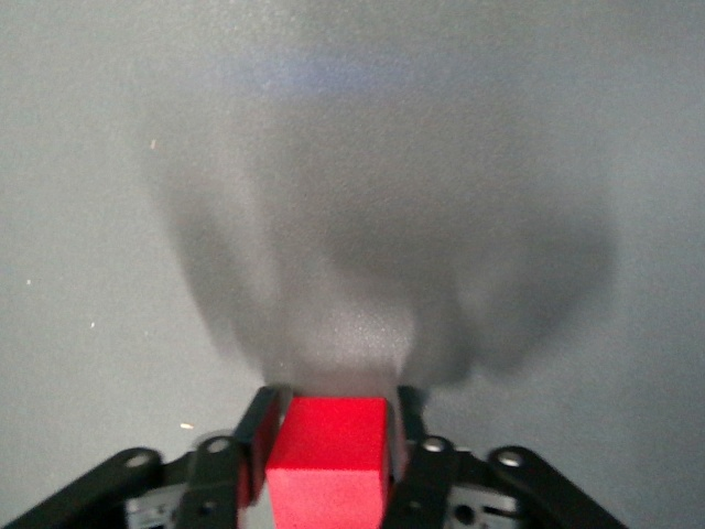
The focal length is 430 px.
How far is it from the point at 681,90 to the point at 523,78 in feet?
0.140

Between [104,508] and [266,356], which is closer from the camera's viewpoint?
[104,508]

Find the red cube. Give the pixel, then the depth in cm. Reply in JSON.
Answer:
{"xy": [329, 451], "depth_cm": 12.3}

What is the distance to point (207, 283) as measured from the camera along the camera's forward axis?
14.5 centimetres

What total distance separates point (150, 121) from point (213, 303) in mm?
61

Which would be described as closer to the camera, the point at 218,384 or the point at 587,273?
the point at 587,273

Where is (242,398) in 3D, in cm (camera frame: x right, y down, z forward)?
(-4.2, 4.9, 15.7)

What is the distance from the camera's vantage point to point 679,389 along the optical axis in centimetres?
14.2

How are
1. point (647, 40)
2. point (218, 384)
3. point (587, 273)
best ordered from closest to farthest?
point (647, 40), point (587, 273), point (218, 384)

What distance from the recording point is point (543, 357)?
14.3cm

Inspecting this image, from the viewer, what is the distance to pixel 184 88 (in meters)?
0.127

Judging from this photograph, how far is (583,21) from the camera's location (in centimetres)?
11.3

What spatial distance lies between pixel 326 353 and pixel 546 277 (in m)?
0.077

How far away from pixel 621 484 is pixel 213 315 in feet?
0.526

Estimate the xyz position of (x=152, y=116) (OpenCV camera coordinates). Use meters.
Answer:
(-0.062, -0.046, 0.130)

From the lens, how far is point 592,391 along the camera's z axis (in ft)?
0.475

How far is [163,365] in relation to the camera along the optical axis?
15.6cm

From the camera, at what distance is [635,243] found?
12.9 cm
